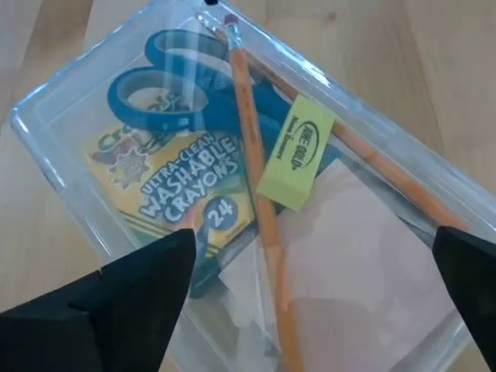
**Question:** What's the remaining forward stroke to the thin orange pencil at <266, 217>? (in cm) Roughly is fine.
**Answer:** 4

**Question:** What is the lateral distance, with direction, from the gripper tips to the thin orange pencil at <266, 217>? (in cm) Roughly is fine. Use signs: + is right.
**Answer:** -2

